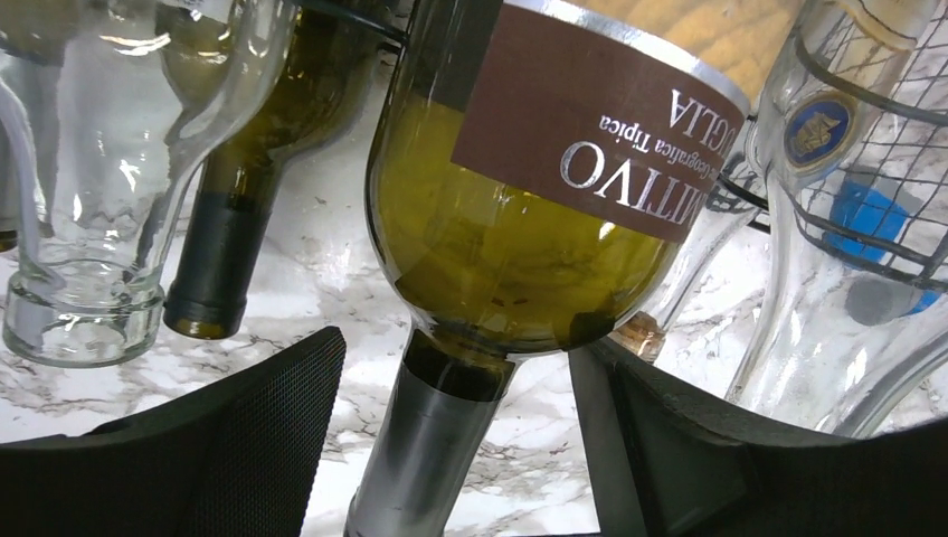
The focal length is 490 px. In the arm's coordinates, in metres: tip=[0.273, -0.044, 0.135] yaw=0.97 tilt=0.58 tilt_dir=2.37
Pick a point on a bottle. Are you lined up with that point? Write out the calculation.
Bottle: pixel (551, 151)
Going straight down, the gripper lands at: (455, 335)
Offset right in the image: about 0.015 m
Offset up in the image: about 0.058 m
Image right, in the arm's axes = (cos(yaw), sin(yaw)) = (cos(0.97), sin(0.97)) = (0.565, 0.825)
Image up, in the arm's axes = (-sin(yaw), cos(yaw)) = (-0.825, 0.565)
Move = offset right * image right + offset up * image up = 0.015 * (0.565, 0.825) + 0.058 * (-0.825, 0.565) = (-0.039, 0.045) m
Target = tip + move = (0.273, -0.044) + (-0.039, 0.045) = (0.234, 0.001) m
Length of the move = sqrt((-0.039)^2 + 0.045^2) = 0.060 m
Lined up (within 0.02 m)? 0.060 >= 0.02, so no
